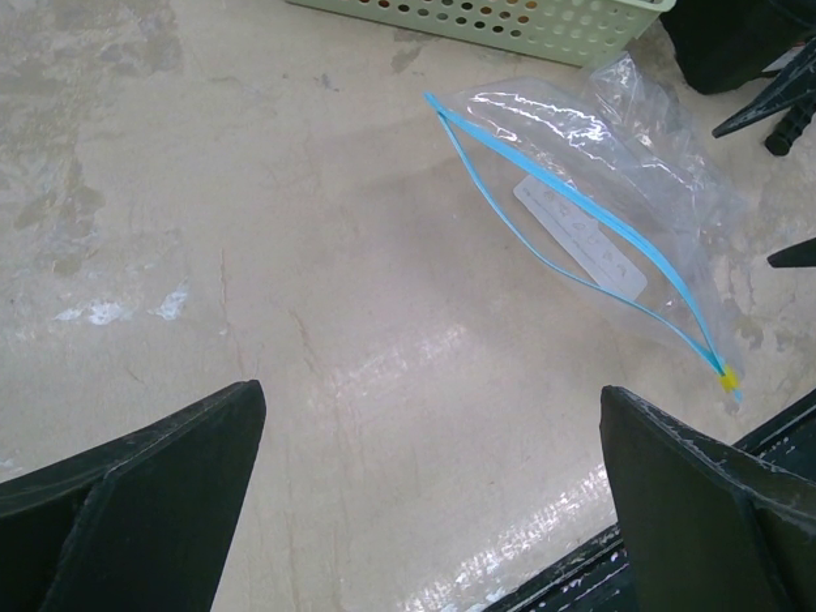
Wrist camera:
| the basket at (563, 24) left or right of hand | Right. |
